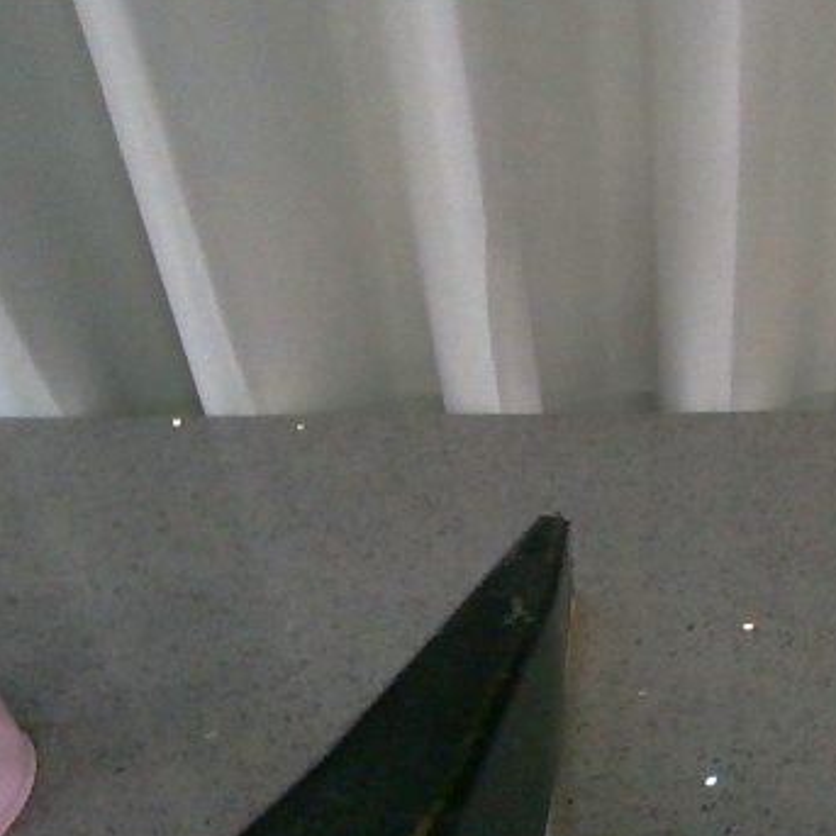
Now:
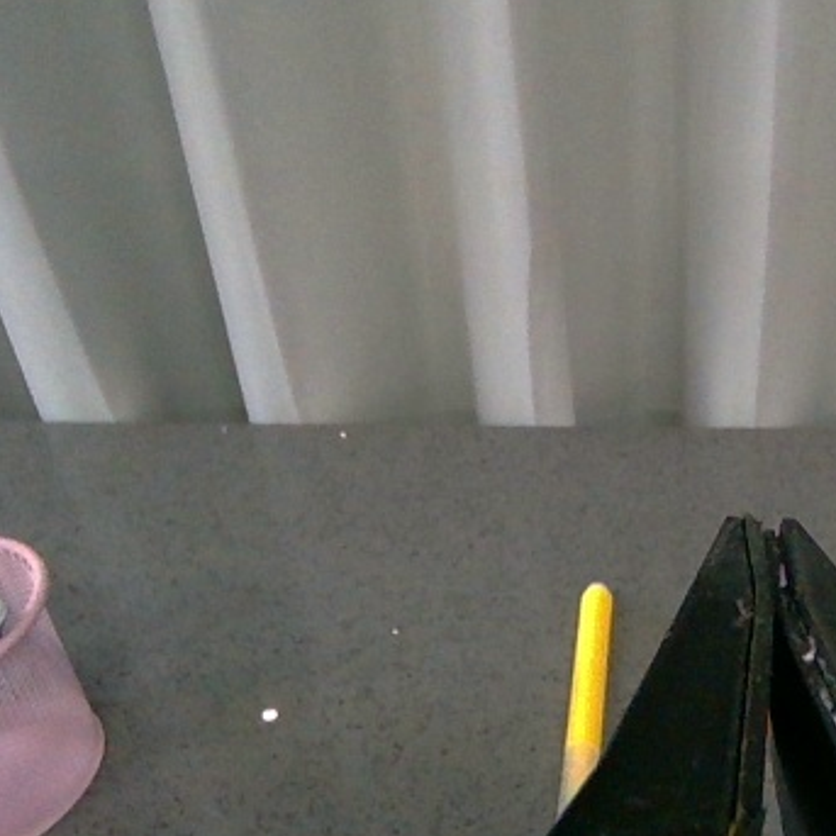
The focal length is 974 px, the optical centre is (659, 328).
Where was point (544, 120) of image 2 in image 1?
[497, 95]
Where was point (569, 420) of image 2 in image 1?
[536, 407]
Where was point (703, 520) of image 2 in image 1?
[673, 513]
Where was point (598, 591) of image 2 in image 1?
hidden
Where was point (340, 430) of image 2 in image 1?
[297, 421]
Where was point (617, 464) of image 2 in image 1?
[585, 454]
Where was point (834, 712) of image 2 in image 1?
on the gripper
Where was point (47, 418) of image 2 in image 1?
out of view
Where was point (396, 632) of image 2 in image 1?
[347, 641]
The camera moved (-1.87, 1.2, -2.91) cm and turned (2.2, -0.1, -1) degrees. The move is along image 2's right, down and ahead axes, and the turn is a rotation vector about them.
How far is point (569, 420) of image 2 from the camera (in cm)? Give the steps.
Match in image 1: (536, 407)
Lens distortion: small
Corrected for the turn = (536, 407) rotated by (-2.2, 0.1, 1) degrees = (536, 443)
Shift in x = 536 - 569 = -33 px
Pixels from centre = 536 - 659 = -123 px
Depth = (focal length × move right - pixels from centre × move ahead) / shift = (974 × (-1.87) - (-123) × (-2.91)) / (-33) = (-1821.38 - 357.93) / (-33) = -2179.31 / (-33) = 66.0 cm
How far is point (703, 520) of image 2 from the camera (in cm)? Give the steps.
Match in image 1: (673, 513)
Lens distortion: small
Corrected for the turn = (673, 513) rotated by (-2.2, 0.1, 1) degrees = (671, 552)
Shift in x = 671 - 703 = -32 px
Pixels from centre = 671 - 659 = 12 px
Depth = (focal length × move right - pixels from centre × move ahead) / shift = (974 × (-1.87) - 12 × (-2.91)) / (-32) = (-1821.38 - (-34.92)) / (-32) = -1786.46 / (-32) = 55.8 cm
